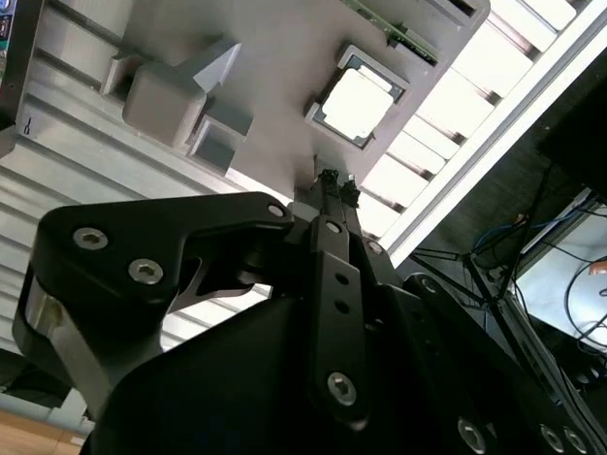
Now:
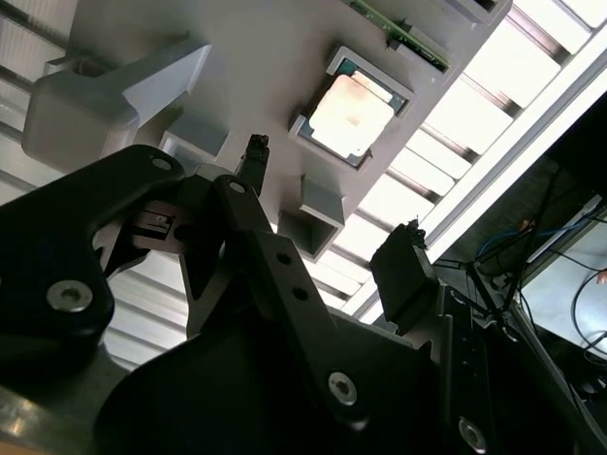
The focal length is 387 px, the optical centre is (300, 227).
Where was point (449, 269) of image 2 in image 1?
[445, 260]
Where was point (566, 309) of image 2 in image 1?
[560, 300]
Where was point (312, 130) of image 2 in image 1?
[325, 115]
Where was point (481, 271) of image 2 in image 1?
[478, 263]
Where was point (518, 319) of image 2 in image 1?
[512, 307]
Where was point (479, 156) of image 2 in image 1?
[466, 139]
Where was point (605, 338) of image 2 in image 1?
[597, 328]
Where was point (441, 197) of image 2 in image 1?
[434, 175]
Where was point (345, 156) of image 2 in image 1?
[352, 138]
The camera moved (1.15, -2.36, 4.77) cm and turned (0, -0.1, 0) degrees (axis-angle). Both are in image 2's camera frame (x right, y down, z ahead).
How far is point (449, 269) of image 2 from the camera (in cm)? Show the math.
Same point in image 1: (445, 260)
Lens distortion: small
Corrected for the turn = (445, 260) rotated by (0, 0.1, 0) degrees = (446, 260)
Shift in y = 260 - 269 = -9 px, too small to triangulate
Depth ≈ 128.3 cm
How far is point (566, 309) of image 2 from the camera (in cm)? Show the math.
Same point in image 1: (560, 300)
Lens distortion: small
Corrected for the turn = (560, 300) rotated by (0, 0.1, 0) degrees = (561, 300)
Shift in y = 300 - 309 = -9 px, too small to triangulate
Depth ≈ 132.1 cm
